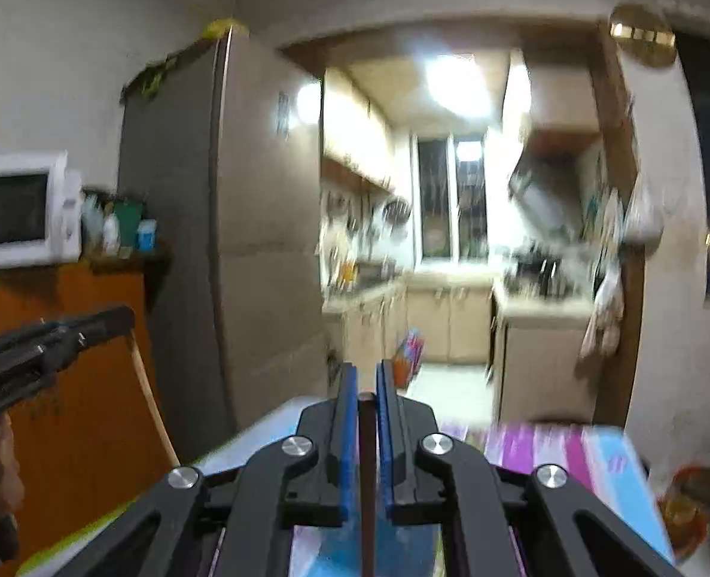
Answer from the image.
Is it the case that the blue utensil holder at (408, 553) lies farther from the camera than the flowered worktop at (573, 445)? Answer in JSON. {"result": false}
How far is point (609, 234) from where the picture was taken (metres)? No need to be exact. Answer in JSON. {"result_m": 1.27}
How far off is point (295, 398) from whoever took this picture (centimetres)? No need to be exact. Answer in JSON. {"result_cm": 128}
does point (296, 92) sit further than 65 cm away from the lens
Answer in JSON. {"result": true}
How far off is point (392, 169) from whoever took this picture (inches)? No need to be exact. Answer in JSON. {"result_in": 137}
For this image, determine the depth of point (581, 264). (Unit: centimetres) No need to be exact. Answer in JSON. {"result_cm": 205}
